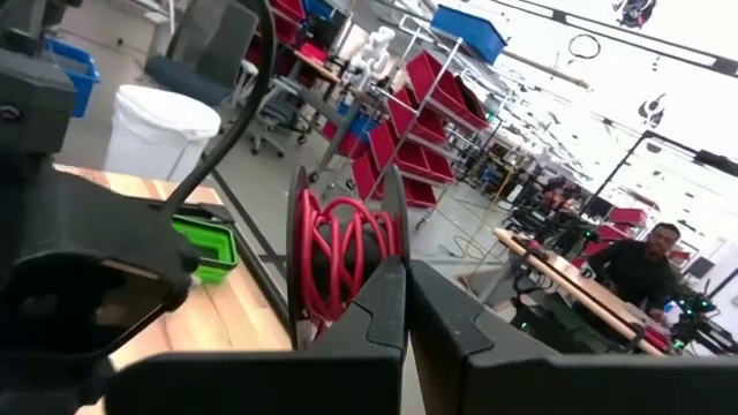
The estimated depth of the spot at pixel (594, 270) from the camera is 2.65 m.
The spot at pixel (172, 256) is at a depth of 0.13 m.
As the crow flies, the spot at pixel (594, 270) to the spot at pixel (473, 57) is 1.88 m.
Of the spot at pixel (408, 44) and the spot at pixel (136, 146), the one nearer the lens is the spot at pixel (136, 146).
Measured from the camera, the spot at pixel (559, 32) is 3.87 m away.
